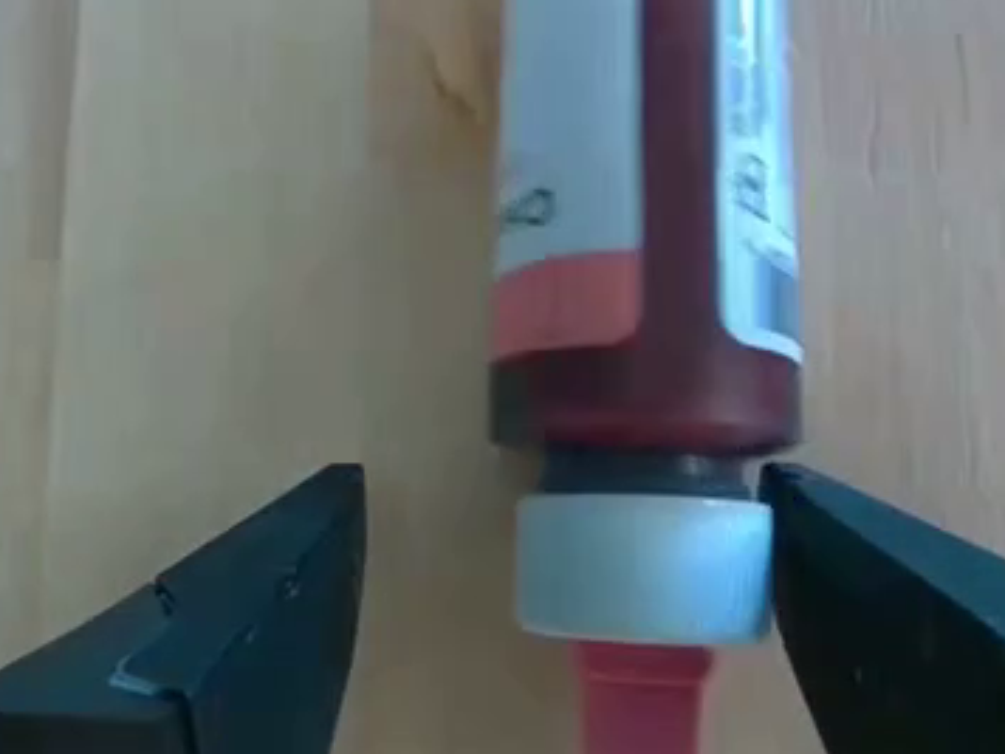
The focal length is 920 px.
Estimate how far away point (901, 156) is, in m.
0.128
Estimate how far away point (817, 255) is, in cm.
12.5
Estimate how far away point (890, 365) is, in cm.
12.2
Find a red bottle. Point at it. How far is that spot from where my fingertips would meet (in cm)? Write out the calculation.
Where the fingertips would meet: pixel (587, 519), depth ≈ 10.9 cm
Red bottle: pixel (647, 261), depth ≈ 9.1 cm
Ahead = object depth - fingertip depth = 9.1 - 10.9 = -1.8 cm
Right of the fingertips ≈ 0.4 cm
Down from the fingertips ≈ -2.9 cm
Straight-line distance = √(ahead² + right² + down²) = √((-1.8)² + 0.4² + (-2.9)²) = 3.4 cm
